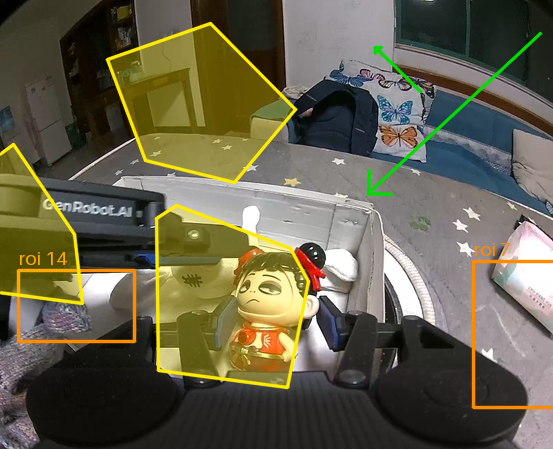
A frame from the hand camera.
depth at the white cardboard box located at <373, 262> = 6.4 inches
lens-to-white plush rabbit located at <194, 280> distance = 7.6 inches
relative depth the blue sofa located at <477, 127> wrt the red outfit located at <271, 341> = 39.9 inches
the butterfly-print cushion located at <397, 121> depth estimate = 46.2 inches
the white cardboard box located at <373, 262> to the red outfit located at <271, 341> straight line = 3.3 inches
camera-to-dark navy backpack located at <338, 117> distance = 41.4 inches
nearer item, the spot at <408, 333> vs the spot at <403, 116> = the spot at <408, 333>
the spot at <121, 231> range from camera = 3.1 inches
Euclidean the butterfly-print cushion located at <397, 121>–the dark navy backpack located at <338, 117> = 15.8 inches
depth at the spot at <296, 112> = 41.1 inches
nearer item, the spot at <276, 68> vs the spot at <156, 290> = the spot at <156, 290>
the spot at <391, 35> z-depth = 45.6 inches
